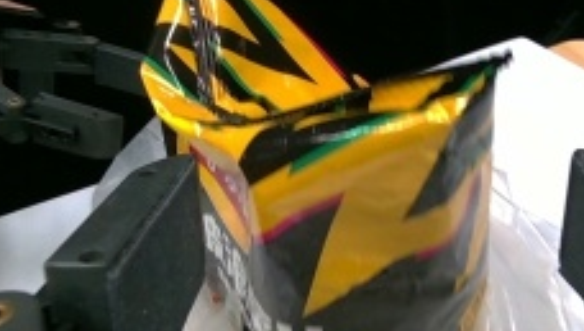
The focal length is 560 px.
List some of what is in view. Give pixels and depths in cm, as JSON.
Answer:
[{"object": "snack bag", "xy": [347, 188], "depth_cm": 12.8}]

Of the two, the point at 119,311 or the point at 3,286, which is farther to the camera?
the point at 3,286

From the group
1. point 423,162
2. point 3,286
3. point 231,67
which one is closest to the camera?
point 423,162

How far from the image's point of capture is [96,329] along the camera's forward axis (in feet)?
0.23

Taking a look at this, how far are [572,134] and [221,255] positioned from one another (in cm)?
29.1

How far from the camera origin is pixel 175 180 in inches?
3.53

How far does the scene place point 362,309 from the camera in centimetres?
15.3

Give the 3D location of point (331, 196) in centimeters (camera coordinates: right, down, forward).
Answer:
(1.0, 0.7, 13.0)

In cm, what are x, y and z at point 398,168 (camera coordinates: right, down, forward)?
(2.3, 0.1, 12.1)

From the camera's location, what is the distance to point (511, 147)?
382 mm

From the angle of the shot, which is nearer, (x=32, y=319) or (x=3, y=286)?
(x=32, y=319)

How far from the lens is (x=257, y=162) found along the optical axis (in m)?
0.13

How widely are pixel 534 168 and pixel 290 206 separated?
277 mm

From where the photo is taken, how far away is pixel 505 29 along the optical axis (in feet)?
4.48

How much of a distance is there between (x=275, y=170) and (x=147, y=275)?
5.9cm

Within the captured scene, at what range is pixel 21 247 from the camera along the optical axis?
39.1 centimetres

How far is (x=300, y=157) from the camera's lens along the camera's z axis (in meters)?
0.13
